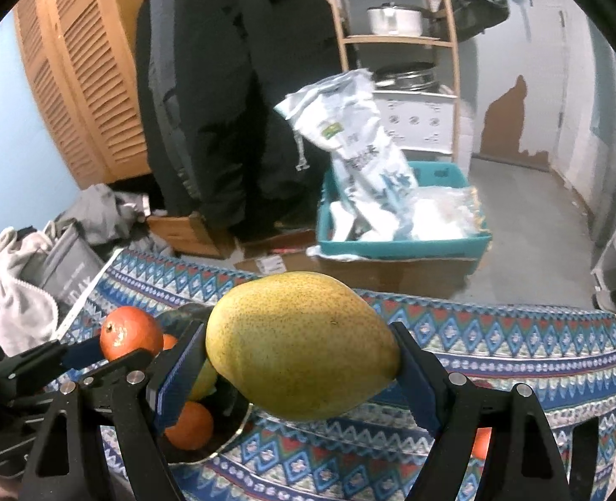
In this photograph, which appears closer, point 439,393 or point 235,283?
point 439,393

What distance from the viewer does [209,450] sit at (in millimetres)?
220

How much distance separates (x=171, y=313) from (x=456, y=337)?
42.4 cm

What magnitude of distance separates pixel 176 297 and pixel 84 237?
0.61 meters

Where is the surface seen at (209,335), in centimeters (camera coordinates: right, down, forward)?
(-4.0, 3.5, 9.7)

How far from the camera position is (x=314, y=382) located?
81mm

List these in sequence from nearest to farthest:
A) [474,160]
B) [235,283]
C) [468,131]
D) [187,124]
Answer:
[235,283], [187,124], [468,131], [474,160]

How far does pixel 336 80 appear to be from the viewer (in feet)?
1.41

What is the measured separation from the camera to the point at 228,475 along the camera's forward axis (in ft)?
0.71

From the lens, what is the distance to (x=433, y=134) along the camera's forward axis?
56.9cm

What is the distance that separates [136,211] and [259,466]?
3.189 ft

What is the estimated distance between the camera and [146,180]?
3.023 feet

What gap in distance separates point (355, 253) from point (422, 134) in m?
0.38

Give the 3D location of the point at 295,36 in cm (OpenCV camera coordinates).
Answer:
(-2.0, -48.5, 44.3)

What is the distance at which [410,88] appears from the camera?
58.9 cm

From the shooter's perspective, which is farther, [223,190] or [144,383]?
[223,190]

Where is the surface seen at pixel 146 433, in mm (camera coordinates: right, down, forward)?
(-41, 47, 45)

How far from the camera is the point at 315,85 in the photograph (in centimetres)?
41.3

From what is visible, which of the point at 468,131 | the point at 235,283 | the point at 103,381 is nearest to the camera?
the point at 103,381

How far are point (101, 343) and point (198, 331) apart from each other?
0.329 feet

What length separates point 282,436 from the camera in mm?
233

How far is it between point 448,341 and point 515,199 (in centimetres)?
116.4

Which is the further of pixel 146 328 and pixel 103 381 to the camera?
pixel 146 328
